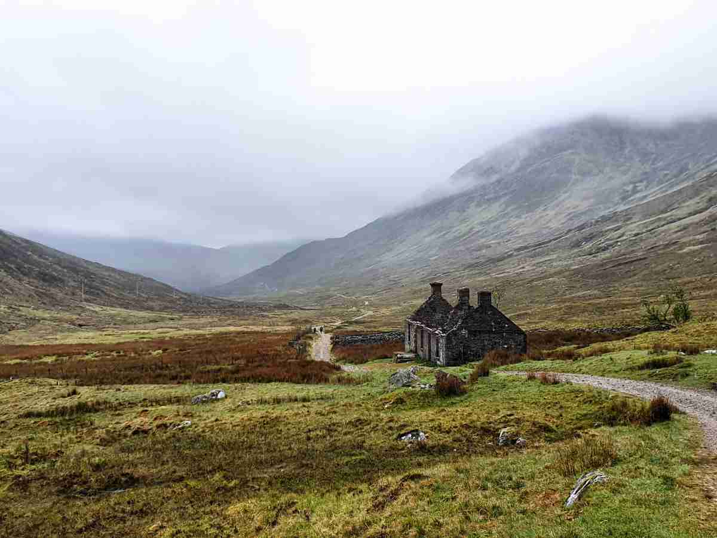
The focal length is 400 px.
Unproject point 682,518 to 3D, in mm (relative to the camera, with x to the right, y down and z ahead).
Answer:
(6366, 4900, 7926)

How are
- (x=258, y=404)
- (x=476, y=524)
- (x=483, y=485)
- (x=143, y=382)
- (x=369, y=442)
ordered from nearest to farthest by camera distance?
(x=476, y=524) → (x=483, y=485) → (x=369, y=442) → (x=258, y=404) → (x=143, y=382)

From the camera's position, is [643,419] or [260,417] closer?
[643,419]

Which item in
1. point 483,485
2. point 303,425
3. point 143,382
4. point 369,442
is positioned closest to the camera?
point 483,485

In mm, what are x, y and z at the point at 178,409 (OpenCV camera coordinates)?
(-10749, 8360, 24078)

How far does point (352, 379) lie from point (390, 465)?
18.1 m

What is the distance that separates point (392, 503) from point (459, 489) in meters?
1.91

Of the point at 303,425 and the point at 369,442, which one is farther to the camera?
the point at 303,425

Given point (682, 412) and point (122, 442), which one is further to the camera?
point (122, 442)

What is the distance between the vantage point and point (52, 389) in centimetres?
3025

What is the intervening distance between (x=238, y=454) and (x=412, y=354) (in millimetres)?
33215

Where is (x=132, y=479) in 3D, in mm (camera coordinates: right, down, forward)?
(-8367, 7792, 14930)

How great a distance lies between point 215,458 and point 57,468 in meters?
6.30

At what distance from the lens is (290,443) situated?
680 inches

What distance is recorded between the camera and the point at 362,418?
63.7ft

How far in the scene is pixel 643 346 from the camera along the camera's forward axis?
29.5 meters

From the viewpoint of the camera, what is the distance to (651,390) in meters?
18.2

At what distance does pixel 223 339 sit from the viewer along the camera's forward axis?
222ft

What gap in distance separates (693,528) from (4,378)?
48.1 m

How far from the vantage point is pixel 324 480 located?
13453 millimetres

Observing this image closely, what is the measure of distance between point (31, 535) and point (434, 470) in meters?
11.8

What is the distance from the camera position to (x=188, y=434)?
63.7 ft

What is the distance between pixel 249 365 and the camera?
39.2 metres
